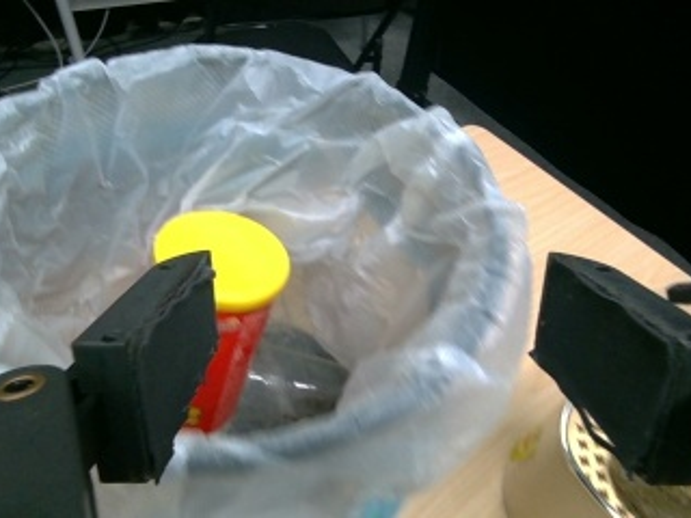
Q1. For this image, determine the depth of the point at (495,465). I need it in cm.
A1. 40.5 centimeters from the camera.

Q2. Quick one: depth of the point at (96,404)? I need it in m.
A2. 0.067 meters from the camera.

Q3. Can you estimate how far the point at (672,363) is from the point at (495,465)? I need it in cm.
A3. About 38.3 centimeters, straight-line.

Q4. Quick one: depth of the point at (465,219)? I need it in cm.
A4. About 22.7 centimeters.

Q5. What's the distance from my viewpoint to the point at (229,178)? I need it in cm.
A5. About 28.5 centimeters from the camera.

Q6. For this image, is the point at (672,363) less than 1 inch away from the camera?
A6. No

